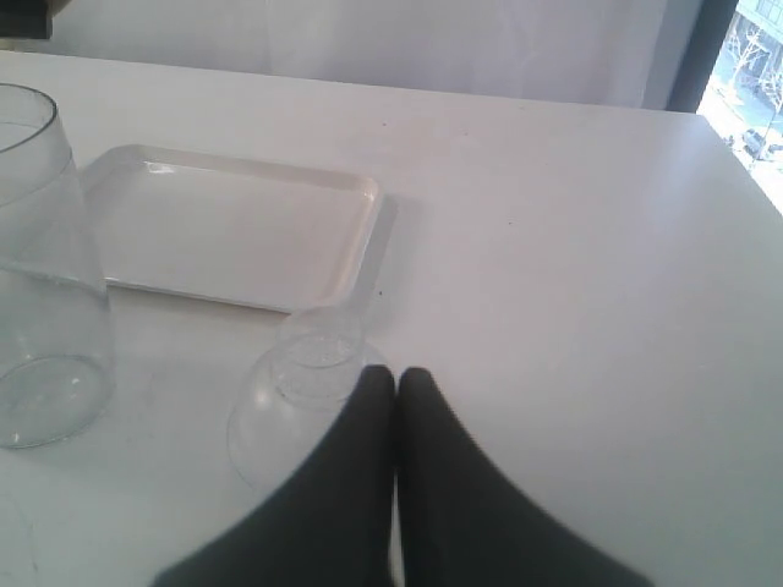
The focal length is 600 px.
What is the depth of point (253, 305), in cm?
38.5
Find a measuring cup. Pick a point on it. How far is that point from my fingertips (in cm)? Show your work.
Where the fingertips would meet: at (397, 438), depth: about 12.0 cm
Measuring cup: at (37, 280), depth: about 26.1 cm
Ahead = object depth - fingertip depth = 26.1 - 12.0 = 14.1 cm
Right of the fingertips: about -15.3 cm
Down from the fingertips: about -2.9 cm
Straight-line distance = sqrt(ahead^2 + right^2 + down^2) = sqrt(14.1^2 + (-15.3)^2 + (-2.9)^2) = 21.0 cm
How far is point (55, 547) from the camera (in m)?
0.26
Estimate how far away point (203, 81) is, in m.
0.71
